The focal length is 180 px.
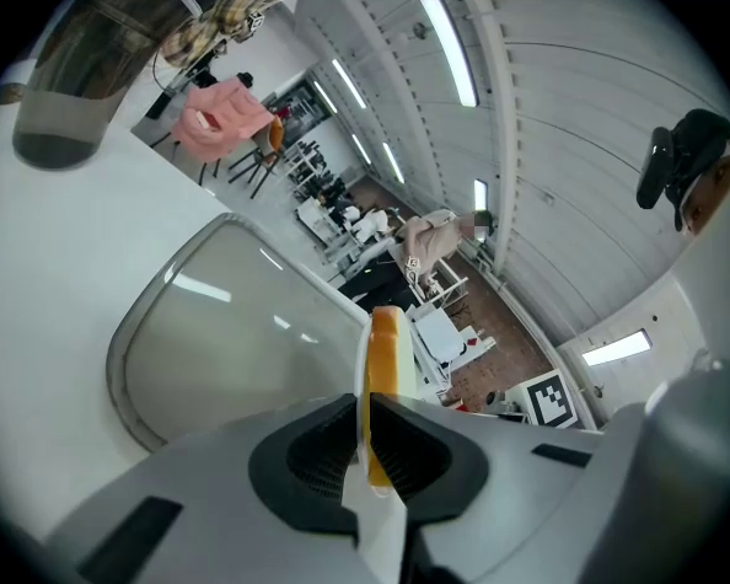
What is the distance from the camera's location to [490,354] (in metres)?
3.097

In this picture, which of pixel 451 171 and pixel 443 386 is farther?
pixel 451 171

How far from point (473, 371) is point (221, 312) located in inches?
158.56

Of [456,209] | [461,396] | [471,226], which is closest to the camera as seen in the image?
[471,226]

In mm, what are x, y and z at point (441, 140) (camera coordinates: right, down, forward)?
(1350, -2689, 2668)

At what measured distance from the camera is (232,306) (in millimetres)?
143

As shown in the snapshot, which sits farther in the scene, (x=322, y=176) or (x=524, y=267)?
(x=322, y=176)

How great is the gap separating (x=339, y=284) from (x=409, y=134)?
360.8 cm

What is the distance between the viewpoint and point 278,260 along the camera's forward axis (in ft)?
0.848

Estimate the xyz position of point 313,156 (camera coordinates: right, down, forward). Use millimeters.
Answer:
(-1422, -3833, 4545)

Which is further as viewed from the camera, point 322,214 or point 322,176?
point 322,176

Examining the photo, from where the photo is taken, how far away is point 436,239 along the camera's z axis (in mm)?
1495

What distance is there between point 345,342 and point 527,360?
13.368ft

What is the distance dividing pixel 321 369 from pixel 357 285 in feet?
4.779

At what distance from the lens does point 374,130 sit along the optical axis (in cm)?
437.6

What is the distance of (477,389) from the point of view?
295.3 centimetres

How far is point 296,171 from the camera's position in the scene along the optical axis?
516.8cm

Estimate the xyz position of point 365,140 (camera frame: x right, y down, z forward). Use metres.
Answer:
(0.024, -4.524, 4.735)

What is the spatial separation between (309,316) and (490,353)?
397.8 cm

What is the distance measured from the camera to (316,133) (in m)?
4.454

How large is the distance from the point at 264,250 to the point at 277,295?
0.248 feet

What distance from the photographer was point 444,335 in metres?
1.290

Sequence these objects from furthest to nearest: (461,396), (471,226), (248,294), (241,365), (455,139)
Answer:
1. (461,396)
2. (455,139)
3. (471,226)
4. (248,294)
5. (241,365)
